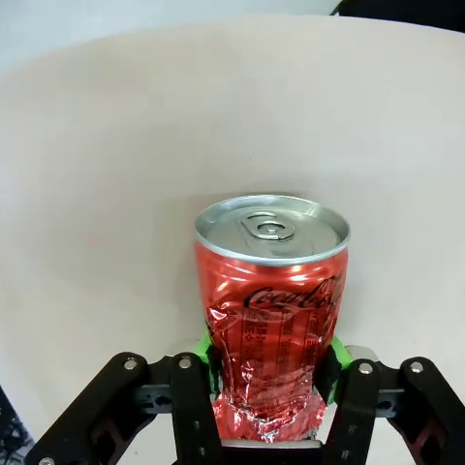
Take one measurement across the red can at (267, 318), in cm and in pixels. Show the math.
Real span ~ 4.7 cm
Endpoints: (205, 318), (336, 318)
Apparent span = 336 - 205 = 131 px
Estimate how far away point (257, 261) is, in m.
0.106
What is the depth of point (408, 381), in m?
0.095
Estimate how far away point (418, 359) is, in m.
0.103
